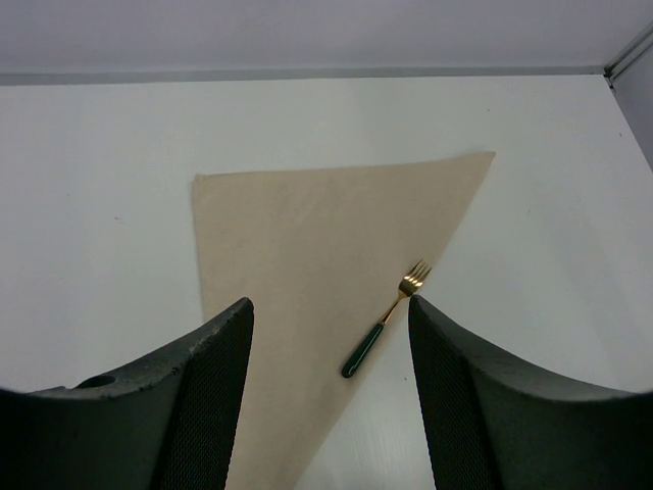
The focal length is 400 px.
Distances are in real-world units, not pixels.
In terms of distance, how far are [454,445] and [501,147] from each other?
687 mm

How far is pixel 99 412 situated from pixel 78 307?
0.521 metres

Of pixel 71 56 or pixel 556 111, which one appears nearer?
pixel 71 56

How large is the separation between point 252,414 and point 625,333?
1.843 feet

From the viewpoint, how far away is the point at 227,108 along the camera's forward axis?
62.3cm

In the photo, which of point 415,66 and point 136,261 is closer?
point 136,261

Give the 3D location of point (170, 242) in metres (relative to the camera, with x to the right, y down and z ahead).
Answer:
(-0.216, -0.006, 0.534)

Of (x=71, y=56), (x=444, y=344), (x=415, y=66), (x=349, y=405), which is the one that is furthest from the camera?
(x=415, y=66)

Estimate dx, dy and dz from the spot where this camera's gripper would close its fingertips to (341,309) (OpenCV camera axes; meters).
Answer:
(0.014, 0.066, 0.391)

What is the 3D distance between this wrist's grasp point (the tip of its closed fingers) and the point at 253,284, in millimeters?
399

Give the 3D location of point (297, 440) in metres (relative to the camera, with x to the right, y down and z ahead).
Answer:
(-0.042, 0.231, 0.475)

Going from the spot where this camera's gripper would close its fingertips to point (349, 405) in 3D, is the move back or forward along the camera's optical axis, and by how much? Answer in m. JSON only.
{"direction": "forward", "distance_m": 0.351}

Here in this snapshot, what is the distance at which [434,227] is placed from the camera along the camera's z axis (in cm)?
60.9

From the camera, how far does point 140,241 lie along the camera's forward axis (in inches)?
20.78

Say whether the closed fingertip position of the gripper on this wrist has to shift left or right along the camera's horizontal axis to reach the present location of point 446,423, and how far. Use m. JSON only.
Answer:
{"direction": "right", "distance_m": 0.030}

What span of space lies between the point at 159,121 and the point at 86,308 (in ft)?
0.946

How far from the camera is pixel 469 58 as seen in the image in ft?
2.396

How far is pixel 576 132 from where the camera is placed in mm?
732

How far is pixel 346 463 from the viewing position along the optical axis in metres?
0.476

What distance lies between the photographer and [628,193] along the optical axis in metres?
0.701

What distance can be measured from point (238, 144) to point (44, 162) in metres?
0.264

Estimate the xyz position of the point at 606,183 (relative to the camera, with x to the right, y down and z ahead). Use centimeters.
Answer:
(48.6, -11.3, 70.1)

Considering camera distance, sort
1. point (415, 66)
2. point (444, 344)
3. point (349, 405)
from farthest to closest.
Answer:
point (415, 66) > point (349, 405) > point (444, 344)

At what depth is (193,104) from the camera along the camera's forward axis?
0.616 meters

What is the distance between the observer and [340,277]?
1.827ft

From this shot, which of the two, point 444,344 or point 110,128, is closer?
point 444,344

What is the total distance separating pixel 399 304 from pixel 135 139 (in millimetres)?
449
